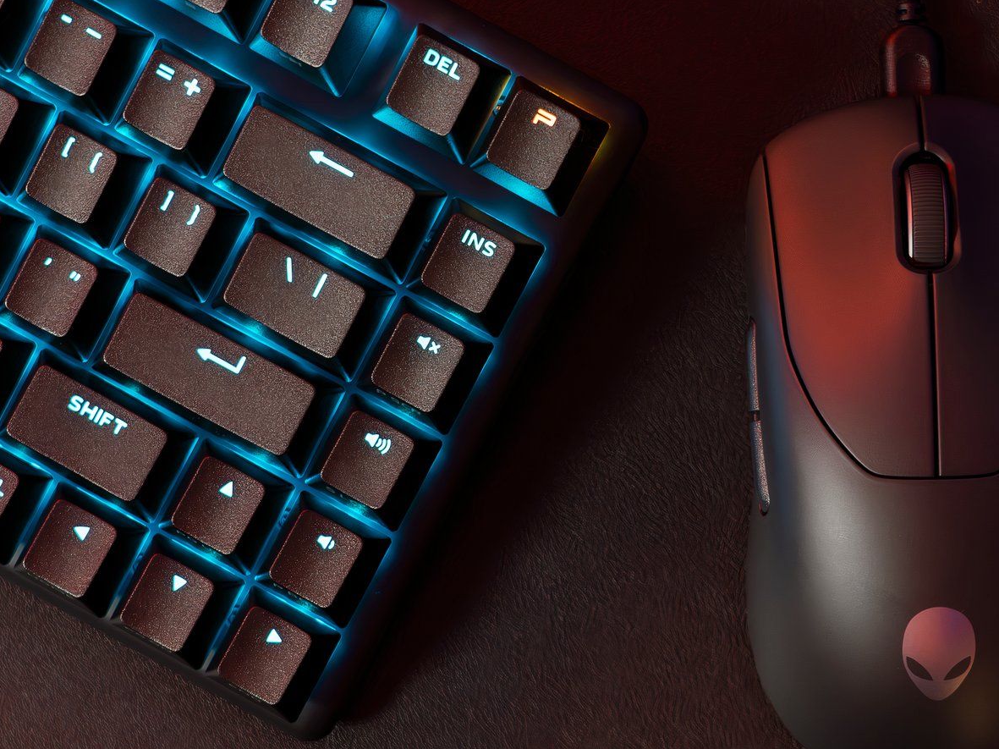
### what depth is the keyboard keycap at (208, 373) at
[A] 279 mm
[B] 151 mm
[A] 279 mm

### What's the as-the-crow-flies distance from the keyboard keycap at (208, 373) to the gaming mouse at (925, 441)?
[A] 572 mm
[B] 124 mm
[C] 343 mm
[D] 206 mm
[B] 124 mm

